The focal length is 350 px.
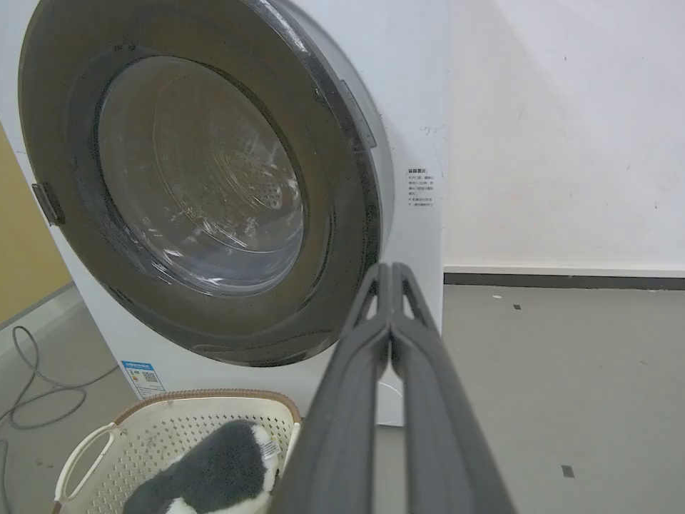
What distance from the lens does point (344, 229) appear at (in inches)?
14.51

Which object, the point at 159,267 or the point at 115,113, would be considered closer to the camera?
the point at 115,113

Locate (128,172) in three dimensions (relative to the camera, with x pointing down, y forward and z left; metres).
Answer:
(-0.118, 0.517, 0.297)

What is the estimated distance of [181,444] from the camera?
2.081 feet

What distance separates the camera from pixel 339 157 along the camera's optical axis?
33.3 centimetres

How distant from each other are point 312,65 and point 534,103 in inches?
26.88

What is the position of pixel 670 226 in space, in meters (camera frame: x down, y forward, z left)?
(-0.080, 0.800, -0.856)

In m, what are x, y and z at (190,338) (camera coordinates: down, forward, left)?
(0.120, 0.542, 0.223)

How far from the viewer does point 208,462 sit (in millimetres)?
505

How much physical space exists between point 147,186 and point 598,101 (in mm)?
913

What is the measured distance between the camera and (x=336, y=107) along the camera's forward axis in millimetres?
306

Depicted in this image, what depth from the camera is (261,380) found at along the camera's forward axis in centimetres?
64.0

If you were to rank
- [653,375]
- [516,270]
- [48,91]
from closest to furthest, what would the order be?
[48,91]
[653,375]
[516,270]

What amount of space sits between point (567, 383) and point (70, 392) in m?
1.13

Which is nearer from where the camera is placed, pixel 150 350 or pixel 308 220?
pixel 308 220

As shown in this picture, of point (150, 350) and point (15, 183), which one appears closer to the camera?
point (150, 350)

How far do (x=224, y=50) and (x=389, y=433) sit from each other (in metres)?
0.64

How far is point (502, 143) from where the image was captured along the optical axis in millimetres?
812

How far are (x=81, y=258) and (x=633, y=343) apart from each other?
110.9 centimetres

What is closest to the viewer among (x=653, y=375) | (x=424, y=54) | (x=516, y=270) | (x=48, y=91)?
(x=424, y=54)

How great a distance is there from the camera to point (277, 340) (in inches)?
18.81

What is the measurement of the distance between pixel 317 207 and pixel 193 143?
0.761 ft

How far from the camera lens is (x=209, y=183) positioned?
52.7cm
